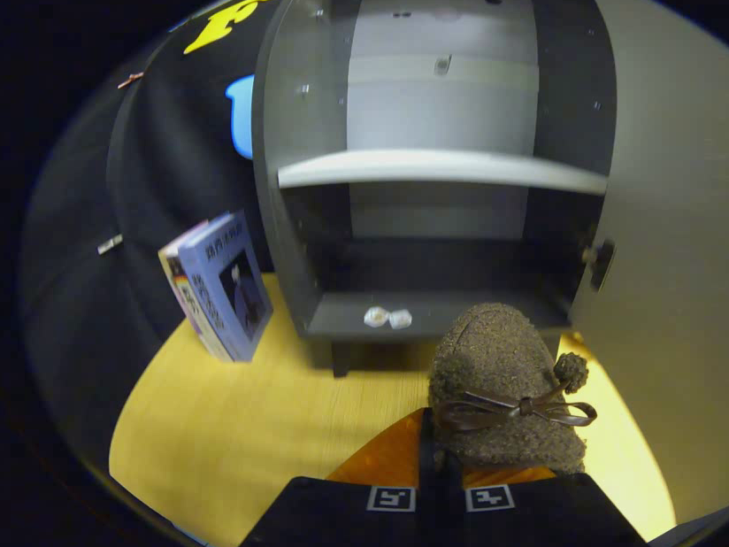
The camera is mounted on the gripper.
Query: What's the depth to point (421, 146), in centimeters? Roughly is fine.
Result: 46 cm.
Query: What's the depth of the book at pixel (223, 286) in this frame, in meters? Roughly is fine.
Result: 0.40 m.
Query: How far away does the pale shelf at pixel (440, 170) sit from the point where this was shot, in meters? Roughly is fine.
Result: 0.21 m.
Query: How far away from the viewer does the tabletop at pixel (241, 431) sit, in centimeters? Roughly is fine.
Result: 31 cm.
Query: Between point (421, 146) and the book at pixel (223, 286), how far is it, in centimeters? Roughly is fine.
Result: 41 cm.
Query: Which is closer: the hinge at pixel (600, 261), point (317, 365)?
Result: The hinge at pixel (600, 261).
